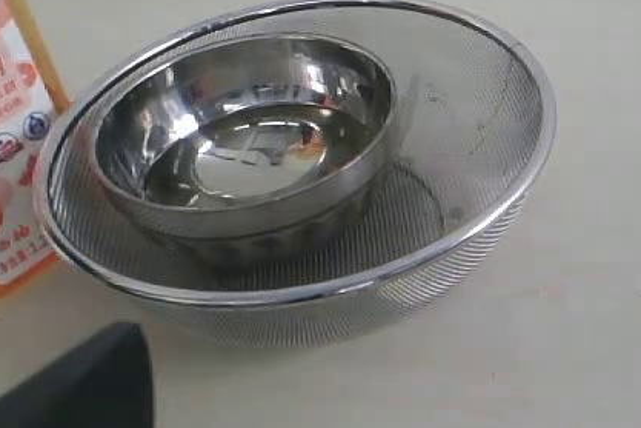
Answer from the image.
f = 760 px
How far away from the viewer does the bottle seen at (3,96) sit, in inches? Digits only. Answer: 13.0
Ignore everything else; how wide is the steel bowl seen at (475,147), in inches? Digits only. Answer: 8.0
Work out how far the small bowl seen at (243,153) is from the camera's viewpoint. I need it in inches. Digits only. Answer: 14.6
